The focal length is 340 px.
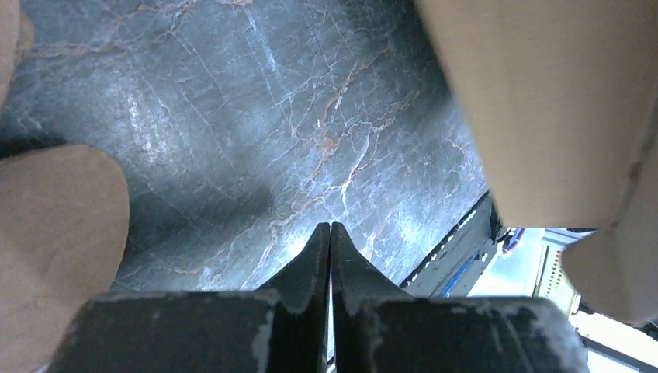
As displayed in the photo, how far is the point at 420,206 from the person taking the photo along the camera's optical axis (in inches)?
10.10

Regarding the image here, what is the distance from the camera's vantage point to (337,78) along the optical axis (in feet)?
0.518

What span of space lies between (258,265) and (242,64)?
0.083 m

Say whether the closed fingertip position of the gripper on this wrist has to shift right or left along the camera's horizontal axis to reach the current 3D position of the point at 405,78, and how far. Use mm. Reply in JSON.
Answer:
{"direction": "right", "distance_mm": 45}

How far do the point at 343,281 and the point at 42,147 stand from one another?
84 millimetres

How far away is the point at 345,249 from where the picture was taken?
0.109m

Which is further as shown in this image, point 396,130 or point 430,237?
point 430,237

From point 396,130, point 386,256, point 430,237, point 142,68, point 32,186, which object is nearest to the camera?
point 32,186

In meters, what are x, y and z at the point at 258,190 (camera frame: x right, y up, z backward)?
(-0.031, -0.001, -0.139)

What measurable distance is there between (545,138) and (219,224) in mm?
161

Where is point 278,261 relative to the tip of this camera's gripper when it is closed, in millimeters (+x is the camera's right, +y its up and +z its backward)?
(-24, -16, -8)

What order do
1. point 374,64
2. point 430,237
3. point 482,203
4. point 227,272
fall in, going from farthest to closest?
point 482,203 > point 430,237 > point 374,64 > point 227,272

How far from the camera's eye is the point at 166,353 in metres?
0.030

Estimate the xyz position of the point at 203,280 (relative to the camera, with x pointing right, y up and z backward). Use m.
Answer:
(-0.050, -0.036, -0.129)

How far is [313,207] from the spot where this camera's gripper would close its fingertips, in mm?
21

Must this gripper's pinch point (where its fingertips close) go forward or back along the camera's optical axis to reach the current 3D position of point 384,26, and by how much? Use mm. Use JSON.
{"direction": "forward", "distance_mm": 26}

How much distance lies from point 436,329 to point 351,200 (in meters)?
0.158

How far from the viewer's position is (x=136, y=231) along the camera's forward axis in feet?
0.350

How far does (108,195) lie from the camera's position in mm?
85

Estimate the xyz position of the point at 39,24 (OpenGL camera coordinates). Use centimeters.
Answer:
(-7.0, 3.9, -7.9)

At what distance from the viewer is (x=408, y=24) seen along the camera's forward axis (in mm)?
190

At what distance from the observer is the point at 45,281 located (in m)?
0.084

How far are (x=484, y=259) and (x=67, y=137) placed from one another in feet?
1.379

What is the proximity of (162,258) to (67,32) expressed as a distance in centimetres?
7.1

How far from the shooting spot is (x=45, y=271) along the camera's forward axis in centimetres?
8.3

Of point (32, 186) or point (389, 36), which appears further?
point (389, 36)
